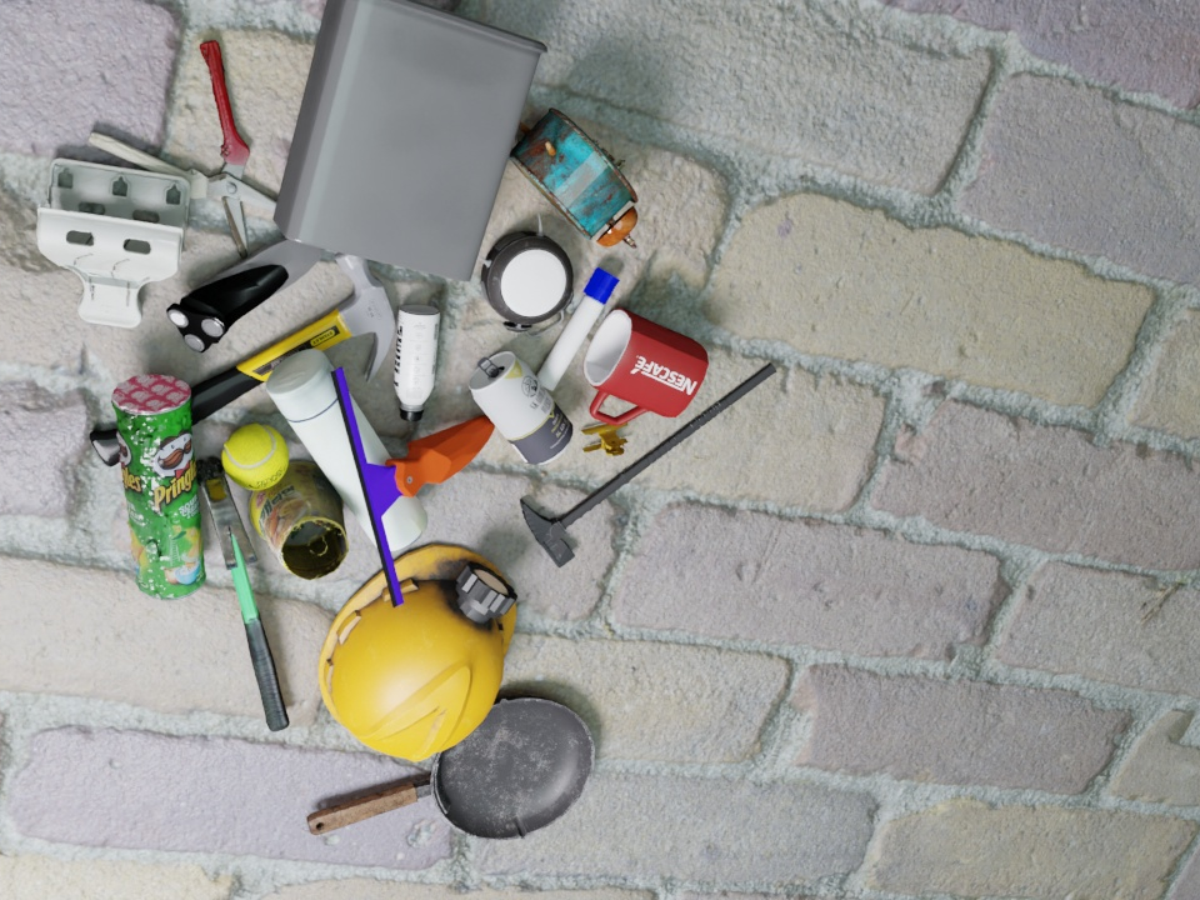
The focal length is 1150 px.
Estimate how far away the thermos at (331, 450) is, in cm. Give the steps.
Opposite edges: (284, 358), (407, 548)
Actual size parallel to the image plane ≈ 22.5 cm
Size in pixels = √((407 − 284)² + (548 − 358)²) = 226 px
Distance = focal length × actual size ÷ size in pixels = 1150 × 22.5 ÷ 226 = 114.5 cm
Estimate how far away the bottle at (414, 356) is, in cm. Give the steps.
Opposite edges: (419, 305), (410, 421)
Actual size parallel to the image plane ≈ 11.8 cm
Size in pixels = √((419 − 410)² + (421 − 305)²) = 116 px
Distance = focal length × actual size ÷ size in pixels = 1150 × 11.8 ÷ 116 = 117.0 cm
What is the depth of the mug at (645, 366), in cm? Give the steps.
Opposite edges: (583, 366), (707, 366)
Actual size parallel to the image plane ≈ 12.9 cm
Size in pixels = 707 − 583 = 124 px
Distance = focal length × actual size ÷ size in pixels = 1150 × 12.9 ÷ 124 = 119.6 cm
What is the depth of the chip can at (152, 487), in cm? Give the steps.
Opposite edges: (148, 374), (169, 598)
Actual size parallel to the image plane ≈ 21.7 cm
Size in pixels = √((169 − 148)² + (598 − 374)²) = 225 px
Distance = focal length × actual size ÷ size in pixels = 1150 × 21.7 ÷ 225 = 110.9 cm
